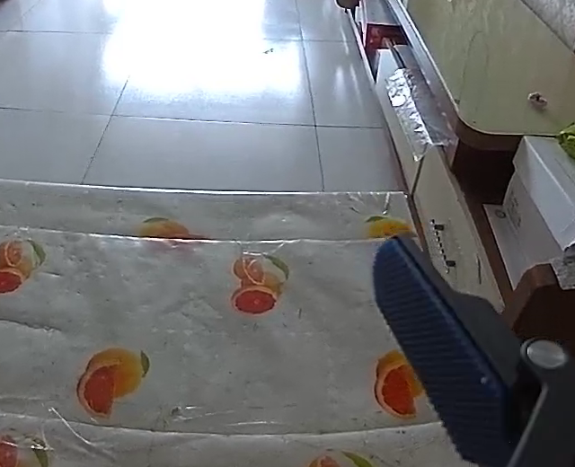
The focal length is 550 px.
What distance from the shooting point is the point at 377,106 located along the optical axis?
5.501ft

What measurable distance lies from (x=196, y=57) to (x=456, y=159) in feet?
3.840

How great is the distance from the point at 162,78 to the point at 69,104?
0.321m

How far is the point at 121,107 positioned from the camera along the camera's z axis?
1553 millimetres

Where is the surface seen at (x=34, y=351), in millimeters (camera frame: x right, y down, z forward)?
(-213, 114, 448)

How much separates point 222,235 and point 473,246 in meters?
0.482

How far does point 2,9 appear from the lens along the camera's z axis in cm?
205.8

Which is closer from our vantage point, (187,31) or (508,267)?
(508,267)

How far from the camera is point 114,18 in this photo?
6.686ft

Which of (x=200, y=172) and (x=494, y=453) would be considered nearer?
(x=494, y=453)

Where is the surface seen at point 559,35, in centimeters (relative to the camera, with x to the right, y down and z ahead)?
(71.8, -43.6, 123.0)

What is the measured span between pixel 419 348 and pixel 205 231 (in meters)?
0.498

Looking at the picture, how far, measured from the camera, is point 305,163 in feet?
4.707

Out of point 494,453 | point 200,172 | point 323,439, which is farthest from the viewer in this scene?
point 200,172

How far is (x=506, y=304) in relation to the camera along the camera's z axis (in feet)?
2.432

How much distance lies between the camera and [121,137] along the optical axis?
1.442 meters

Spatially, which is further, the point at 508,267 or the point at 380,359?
the point at 508,267

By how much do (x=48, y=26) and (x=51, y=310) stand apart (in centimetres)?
186.5

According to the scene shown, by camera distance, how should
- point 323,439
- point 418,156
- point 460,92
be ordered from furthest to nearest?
point 418,156 > point 460,92 > point 323,439

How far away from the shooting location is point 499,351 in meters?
0.088

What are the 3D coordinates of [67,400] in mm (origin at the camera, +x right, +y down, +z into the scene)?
(-170, 147, 421)

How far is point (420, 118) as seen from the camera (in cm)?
110.8

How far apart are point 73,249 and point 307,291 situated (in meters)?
0.241
